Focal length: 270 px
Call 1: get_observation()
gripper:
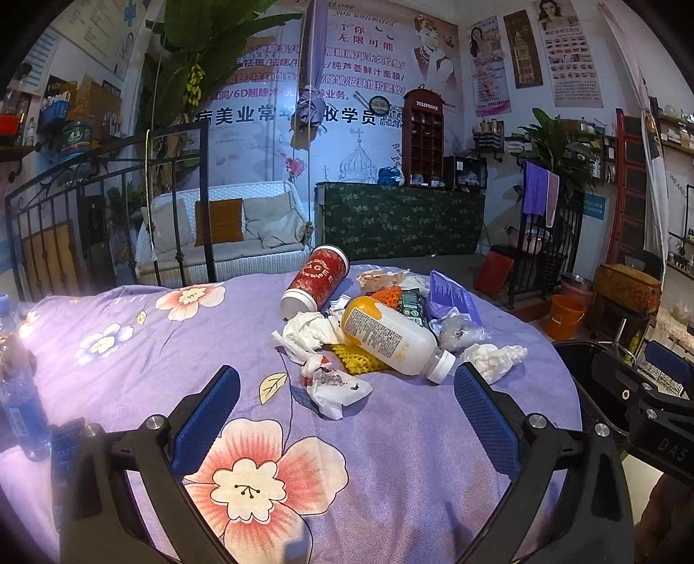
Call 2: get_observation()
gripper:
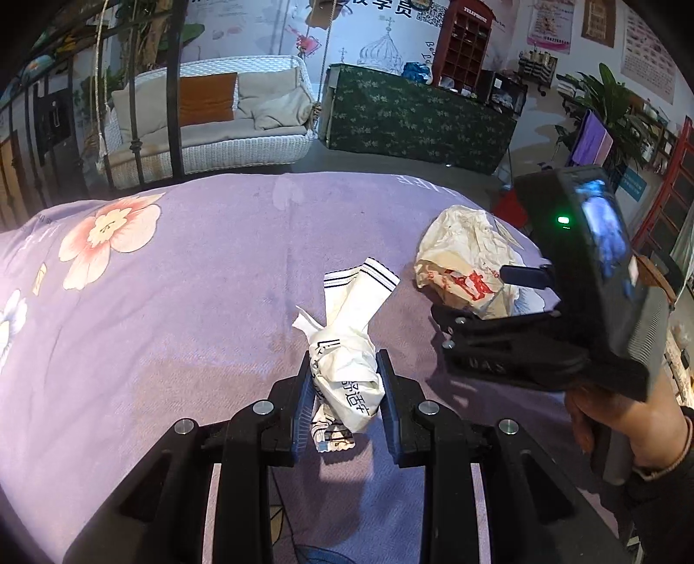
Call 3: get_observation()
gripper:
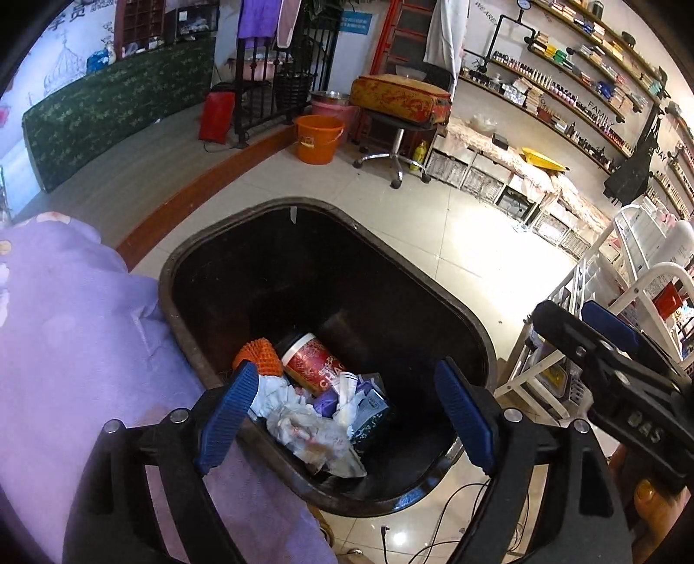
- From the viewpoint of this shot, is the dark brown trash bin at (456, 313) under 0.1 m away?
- no
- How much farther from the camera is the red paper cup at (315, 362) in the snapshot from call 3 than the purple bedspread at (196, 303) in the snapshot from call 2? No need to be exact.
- 0.22 m
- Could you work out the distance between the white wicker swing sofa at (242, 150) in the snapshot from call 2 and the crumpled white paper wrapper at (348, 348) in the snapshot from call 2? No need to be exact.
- 1.22 m
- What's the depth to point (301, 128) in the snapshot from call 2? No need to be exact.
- 1.07 m
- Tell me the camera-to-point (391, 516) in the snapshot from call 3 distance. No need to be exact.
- 0.53 m
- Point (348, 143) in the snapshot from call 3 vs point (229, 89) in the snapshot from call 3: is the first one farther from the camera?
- yes
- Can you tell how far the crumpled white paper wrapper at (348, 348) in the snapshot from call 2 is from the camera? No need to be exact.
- 0.11 m
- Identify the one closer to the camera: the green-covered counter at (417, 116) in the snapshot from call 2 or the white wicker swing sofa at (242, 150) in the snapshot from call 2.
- the white wicker swing sofa
